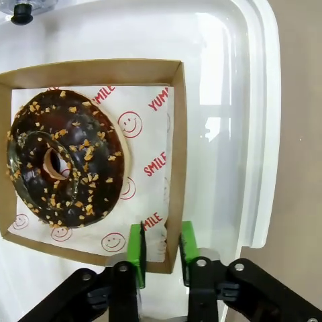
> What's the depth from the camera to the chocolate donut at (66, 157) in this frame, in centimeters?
13.9 centimeters.
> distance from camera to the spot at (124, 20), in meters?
0.143 meters.
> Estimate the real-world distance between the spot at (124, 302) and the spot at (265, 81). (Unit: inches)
5.2 inches.
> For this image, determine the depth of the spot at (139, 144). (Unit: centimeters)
16.3 centimeters.
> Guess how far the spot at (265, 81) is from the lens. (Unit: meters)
0.125 meters.
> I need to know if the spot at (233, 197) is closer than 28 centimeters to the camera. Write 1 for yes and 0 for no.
1
